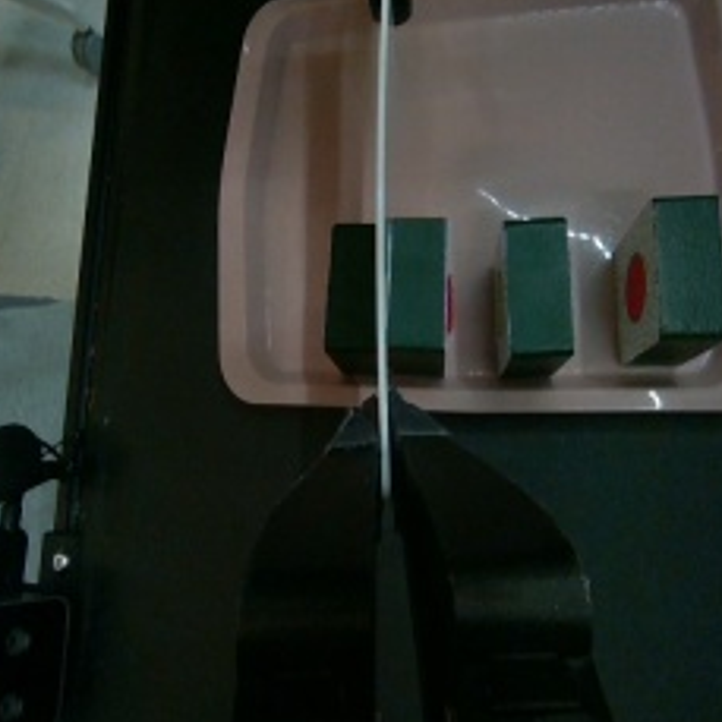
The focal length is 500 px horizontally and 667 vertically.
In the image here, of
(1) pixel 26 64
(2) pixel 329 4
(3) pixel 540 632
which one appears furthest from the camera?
(1) pixel 26 64

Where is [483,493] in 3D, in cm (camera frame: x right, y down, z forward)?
(2.3, 1.9, 9.3)

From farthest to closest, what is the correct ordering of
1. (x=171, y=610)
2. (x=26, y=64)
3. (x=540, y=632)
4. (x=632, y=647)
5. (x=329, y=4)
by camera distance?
(x=26, y=64) > (x=329, y=4) > (x=171, y=610) > (x=632, y=647) > (x=540, y=632)

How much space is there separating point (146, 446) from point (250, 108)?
13.8 cm

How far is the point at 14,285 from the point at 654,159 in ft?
5.001

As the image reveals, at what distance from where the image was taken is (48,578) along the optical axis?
0.749 feet

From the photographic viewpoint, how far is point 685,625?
18.5 cm

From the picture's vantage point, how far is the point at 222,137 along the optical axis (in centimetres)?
26.8

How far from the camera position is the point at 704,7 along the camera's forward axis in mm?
226

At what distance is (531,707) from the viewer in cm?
6.8

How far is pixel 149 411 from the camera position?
24.3cm

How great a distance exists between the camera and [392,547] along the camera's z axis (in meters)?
0.212

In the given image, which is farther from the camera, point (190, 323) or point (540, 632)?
point (190, 323)

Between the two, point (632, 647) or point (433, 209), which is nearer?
point (632, 647)

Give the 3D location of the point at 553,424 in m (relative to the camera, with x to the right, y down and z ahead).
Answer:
(0.081, 0.020, 0.209)

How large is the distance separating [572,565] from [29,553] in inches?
10.15

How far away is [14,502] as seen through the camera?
210 mm

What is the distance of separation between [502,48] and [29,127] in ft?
5.297

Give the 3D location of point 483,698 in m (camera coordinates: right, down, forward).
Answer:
(0.017, 0.036, 0.069)

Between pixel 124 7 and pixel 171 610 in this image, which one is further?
pixel 124 7

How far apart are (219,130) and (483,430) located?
18.3 centimetres

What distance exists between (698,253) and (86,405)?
0.895ft

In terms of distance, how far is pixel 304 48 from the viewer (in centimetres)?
26.8
